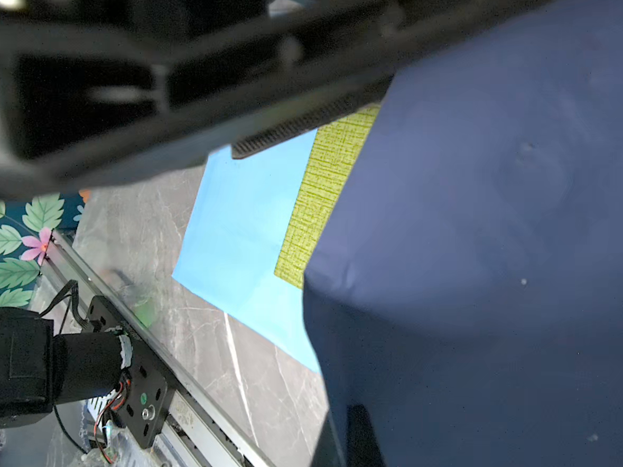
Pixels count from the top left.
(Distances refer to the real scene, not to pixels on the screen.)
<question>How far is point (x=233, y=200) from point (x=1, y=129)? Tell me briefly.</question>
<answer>The distance is about 31.5 centimetres.</answer>
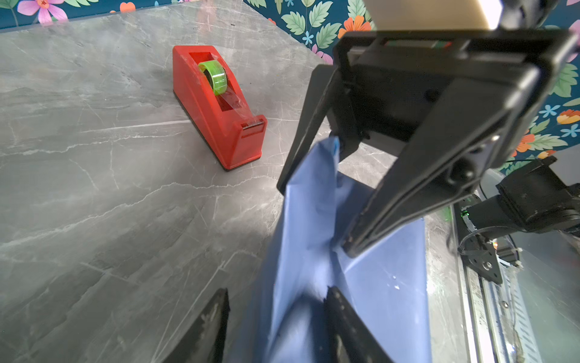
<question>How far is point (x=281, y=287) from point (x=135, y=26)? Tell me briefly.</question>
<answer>The distance is about 47.7 centimetres.</answer>
